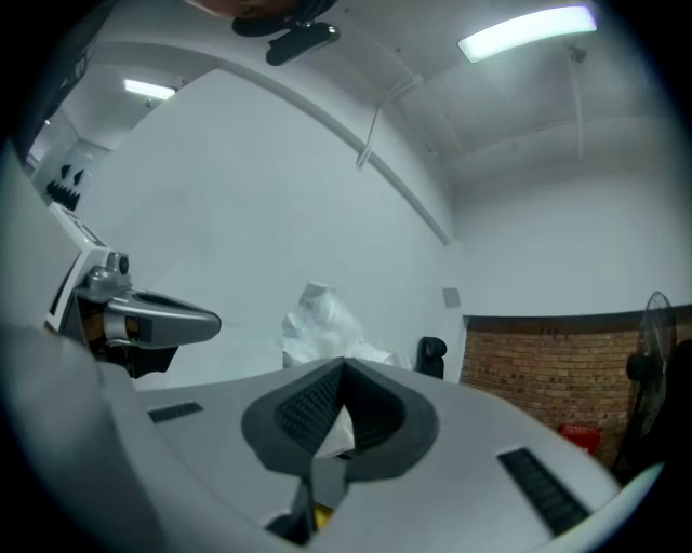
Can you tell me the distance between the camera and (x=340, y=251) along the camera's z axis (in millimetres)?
748

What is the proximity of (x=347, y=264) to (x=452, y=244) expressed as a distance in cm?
142.9

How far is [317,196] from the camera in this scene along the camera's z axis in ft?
2.266

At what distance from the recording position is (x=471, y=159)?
1435 millimetres

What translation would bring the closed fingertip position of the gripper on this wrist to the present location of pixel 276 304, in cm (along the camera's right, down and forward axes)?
(-25.2, 4.8, 45.5)

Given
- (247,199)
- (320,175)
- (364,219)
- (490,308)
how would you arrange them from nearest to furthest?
1. (247,199)
2. (320,175)
3. (364,219)
4. (490,308)

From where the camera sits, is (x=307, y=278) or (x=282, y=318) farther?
(x=307, y=278)

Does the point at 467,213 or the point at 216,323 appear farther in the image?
the point at 467,213

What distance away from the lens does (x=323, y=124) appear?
0.726 metres

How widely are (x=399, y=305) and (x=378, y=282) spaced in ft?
0.795

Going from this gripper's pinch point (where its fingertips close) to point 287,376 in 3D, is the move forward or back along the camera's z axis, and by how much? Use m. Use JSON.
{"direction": "back", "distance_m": 0.032}

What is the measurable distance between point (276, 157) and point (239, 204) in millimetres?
278

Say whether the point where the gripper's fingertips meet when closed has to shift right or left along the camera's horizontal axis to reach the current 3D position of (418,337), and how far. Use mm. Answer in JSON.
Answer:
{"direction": "right", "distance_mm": 551}

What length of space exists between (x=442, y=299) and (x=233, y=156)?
1.828m

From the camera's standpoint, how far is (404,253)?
1.080 meters

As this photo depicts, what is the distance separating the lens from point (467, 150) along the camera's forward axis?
136.6 centimetres

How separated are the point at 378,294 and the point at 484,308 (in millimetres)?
1217

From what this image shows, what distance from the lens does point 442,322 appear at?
1.441 meters

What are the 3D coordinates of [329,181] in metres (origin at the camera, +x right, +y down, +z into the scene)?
(-0.090, -0.463, 0.734)

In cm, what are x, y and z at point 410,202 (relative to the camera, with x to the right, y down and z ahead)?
(49.9, -58.8, 119.0)

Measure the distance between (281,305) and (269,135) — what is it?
2.429ft

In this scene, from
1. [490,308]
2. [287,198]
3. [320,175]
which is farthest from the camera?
[490,308]

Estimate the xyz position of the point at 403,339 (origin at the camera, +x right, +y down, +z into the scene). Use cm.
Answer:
(37.5, 42.5, 102.1)

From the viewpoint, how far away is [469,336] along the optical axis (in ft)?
4.625

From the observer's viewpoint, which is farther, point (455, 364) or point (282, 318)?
point (455, 364)

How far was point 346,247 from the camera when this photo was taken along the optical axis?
0.774m

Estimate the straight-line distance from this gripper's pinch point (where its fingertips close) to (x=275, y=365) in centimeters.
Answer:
57.3
